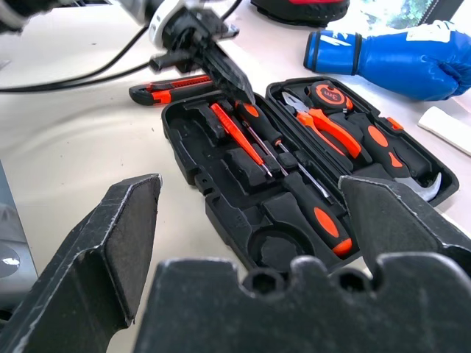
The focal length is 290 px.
**Width across the black-and-orange handle @ <321, 218>, please.**
The breadth of the black-and-orange handle @ <321, 218> is about 2.3 cm.

**Give the true size of the black-and-orange handle @ <321, 218> along its longest axis.**
Judging from the image, the black-and-orange handle @ <321, 218> is about 8.7 cm long.

**Which is closer to the camera if you compare the black-and-orange handle @ <321, 218> and the orange screwdriver @ <226, 121>?**
Out of the black-and-orange handle @ <321, 218> and the orange screwdriver @ <226, 121>, closest to the camera is the black-and-orange handle.

